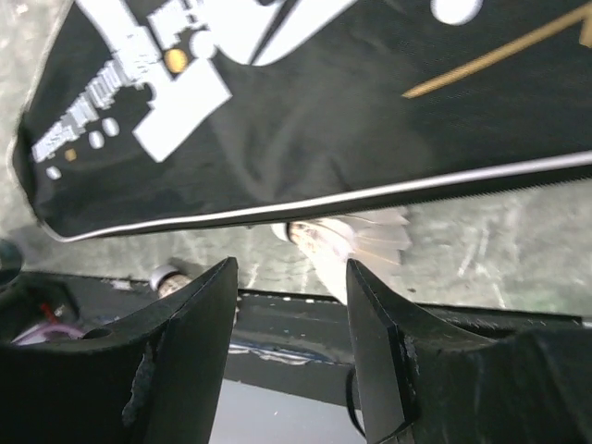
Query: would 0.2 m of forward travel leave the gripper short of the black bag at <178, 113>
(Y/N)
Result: N
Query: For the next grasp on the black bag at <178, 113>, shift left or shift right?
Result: Left
